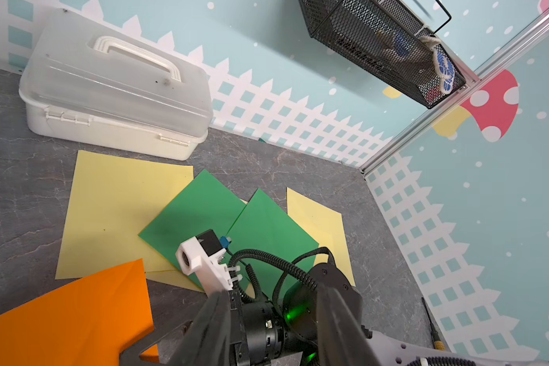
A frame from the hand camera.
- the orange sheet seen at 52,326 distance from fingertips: 23.4 cm
